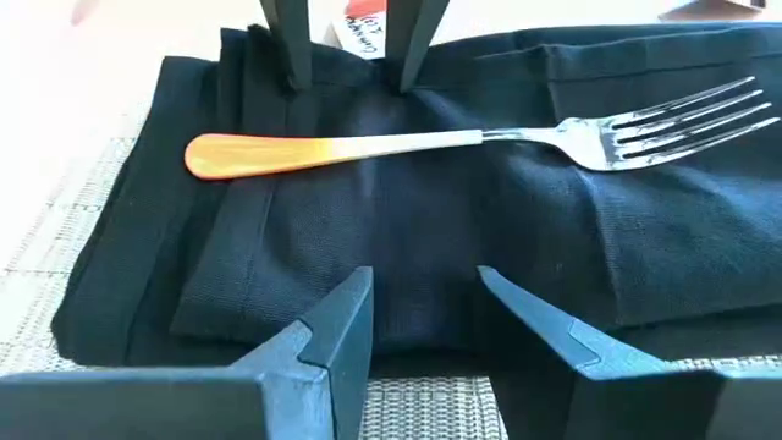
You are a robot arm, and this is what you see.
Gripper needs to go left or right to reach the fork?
Confirmed: right.
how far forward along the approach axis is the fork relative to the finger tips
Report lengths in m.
Looks like 0.03 metres.
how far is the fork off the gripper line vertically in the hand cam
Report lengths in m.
It's 0.03 metres up.
